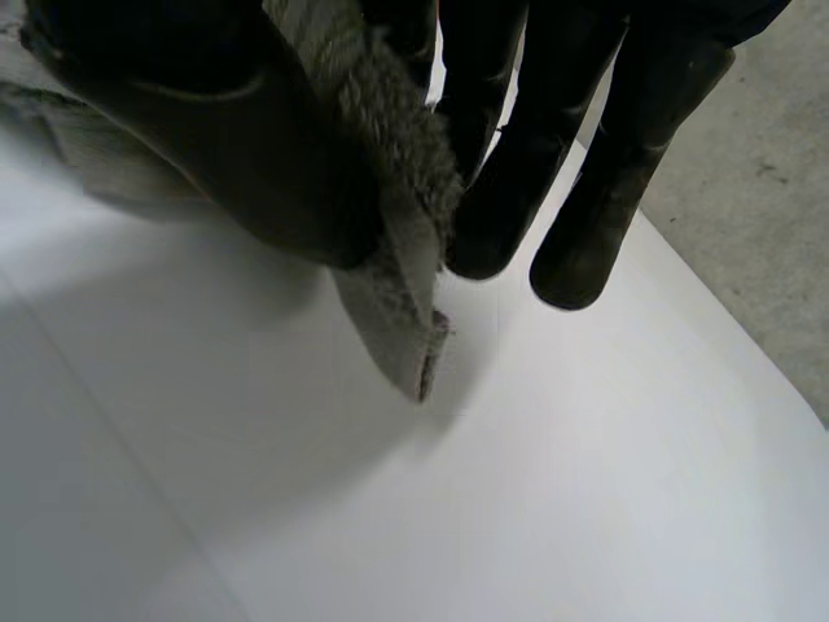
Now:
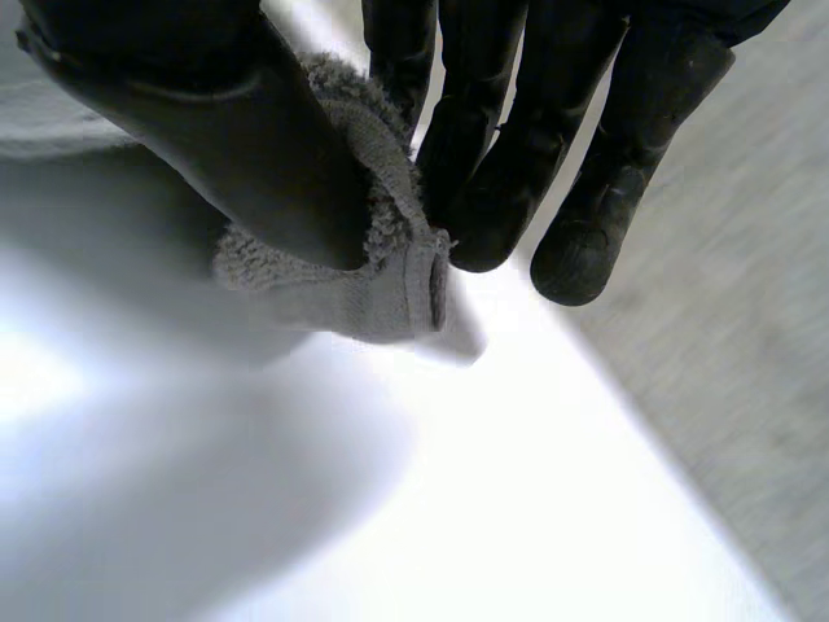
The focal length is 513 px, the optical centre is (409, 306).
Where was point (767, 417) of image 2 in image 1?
[748, 149]
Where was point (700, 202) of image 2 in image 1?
out of view
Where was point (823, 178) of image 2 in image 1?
out of view
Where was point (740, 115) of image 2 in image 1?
out of view
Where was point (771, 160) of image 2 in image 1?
out of view
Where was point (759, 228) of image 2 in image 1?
out of view
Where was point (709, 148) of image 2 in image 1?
out of view
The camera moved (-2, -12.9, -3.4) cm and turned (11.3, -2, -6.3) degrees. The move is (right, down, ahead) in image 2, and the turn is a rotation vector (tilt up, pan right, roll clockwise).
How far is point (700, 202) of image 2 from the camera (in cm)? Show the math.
Match in image 1: out of view, so can't triangulate
Depth ≈ 53.1 cm
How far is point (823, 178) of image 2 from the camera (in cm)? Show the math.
Match in image 1: out of view, so can't triangulate
Depth ≈ 47.3 cm
